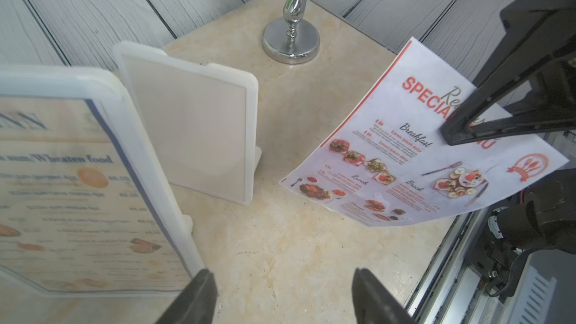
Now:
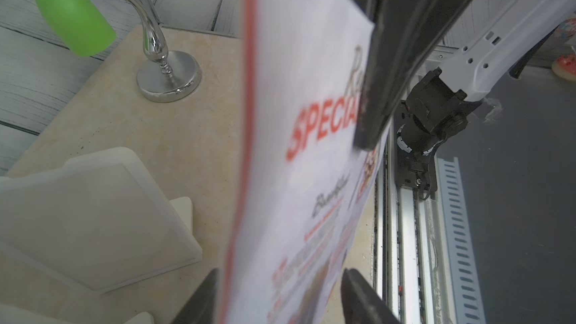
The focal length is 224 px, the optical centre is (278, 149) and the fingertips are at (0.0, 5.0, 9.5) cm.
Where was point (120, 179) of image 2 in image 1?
[235, 100]
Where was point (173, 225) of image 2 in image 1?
[246, 160]
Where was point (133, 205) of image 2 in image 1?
[230, 126]
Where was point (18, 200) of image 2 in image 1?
[163, 74]
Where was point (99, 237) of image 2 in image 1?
[192, 136]
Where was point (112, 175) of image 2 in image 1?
[232, 93]
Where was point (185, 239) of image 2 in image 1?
[247, 178]
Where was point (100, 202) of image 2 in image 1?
[211, 109]
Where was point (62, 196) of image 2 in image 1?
[191, 89]
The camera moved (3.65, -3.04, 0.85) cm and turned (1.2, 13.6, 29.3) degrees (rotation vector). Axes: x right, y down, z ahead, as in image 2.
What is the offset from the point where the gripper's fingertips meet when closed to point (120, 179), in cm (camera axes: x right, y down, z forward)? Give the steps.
Match in image 1: (235, 100)
Lens distortion: small, but non-square pixels can throw off triangulation
Depth by eye ≈ 21.9 cm
Right of the camera = (x − centre x) × depth ÷ focal length = (120 − 278) × 21.9 ÷ 224 = -15.4 cm
Down from the camera = (y − centre y) × depth ÷ focal length = (179 − 149) × 21.9 ÷ 224 = 2.9 cm
From the fingertips = (right, down, depth) − fingertips = (-15.4, 2.9, 21.9) − (0.0, 5.0, 9.5) = (-15.4, -2.1, 12.4) cm
Is that point where the fingertips would close? no
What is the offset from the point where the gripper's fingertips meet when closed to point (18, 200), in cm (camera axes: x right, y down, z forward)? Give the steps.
Match in image 1: (163, 74)
Lens distortion: small, but non-square pixels can throw off triangulation
Depth by eye ≈ 19.7 cm
Right of the camera ≈ -23.0 cm
Down from the camera ≈ 4.1 cm
From the fingertips = (right, down, depth) − fingertips = (-23.0, 4.1, 19.7) − (0.0, 5.0, 9.5) = (-23.0, -0.9, 10.2) cm
Is that point where the fingertips would close? no
